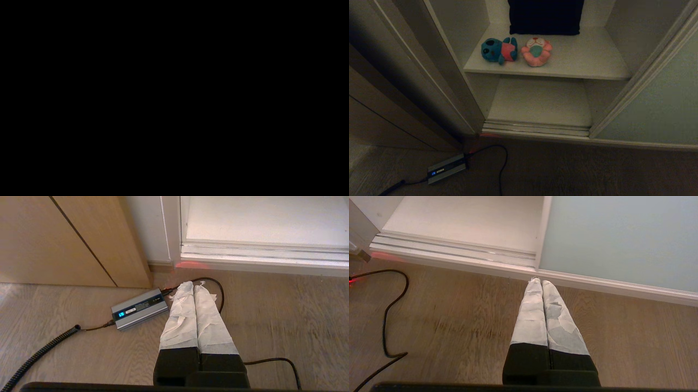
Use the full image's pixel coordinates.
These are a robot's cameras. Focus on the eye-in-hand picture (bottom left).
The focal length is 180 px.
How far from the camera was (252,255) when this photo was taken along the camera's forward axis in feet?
2.527

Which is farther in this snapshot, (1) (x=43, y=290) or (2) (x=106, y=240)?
(1) (x=43, y=290)

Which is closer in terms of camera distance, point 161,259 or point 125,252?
point 125,252

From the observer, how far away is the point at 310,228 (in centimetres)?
80.1

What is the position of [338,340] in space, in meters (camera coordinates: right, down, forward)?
(0.627, 0.170, 0.669)

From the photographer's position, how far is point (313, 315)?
715 millimetres

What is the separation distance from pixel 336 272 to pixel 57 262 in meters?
1.144

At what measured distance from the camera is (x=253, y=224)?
0.830 m

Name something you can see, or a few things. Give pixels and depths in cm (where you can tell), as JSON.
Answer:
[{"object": "grey box", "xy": [139, 308], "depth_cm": 71.5}, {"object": "wood panel", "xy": [54, 239], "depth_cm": 54.1}, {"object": "black cable", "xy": [222, 292]}]

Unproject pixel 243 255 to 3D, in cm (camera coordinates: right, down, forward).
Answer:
(30.4, -17.9, 77.3)

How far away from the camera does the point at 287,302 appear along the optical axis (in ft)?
2.444

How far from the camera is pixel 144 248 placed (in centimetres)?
71.6

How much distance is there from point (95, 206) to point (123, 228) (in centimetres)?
8.1

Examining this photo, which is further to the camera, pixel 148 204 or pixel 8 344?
pixel 8 344

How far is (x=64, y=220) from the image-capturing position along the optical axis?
469 mm

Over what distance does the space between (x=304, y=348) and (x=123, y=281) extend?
0.762m

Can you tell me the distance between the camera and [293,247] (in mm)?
772

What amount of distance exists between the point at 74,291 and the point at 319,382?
1.051 m
